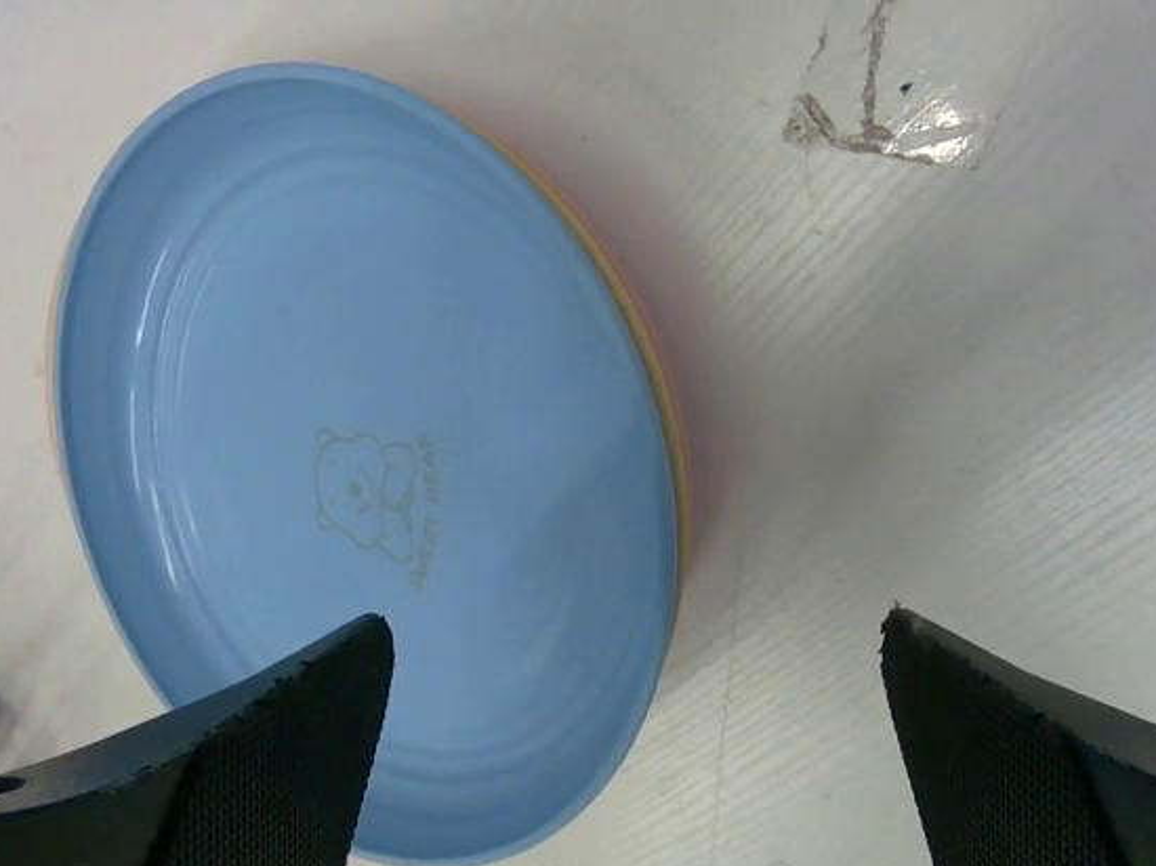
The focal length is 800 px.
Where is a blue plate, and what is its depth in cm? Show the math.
Position in the image: (349, 373)
Edge pixels: (214, 81), (521, 848)
Size in the image = √((521 − 214)² + (848 − 81)²) = 826 px
Physical size ≈ 19.3 cm
Depth = focal length × physical size ÷ size in the image = 800 × 19.3 ÷ 826 = 18.7 cm
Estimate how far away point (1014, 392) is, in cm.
17.9
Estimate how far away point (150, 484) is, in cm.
24.1
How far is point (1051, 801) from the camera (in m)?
0.087
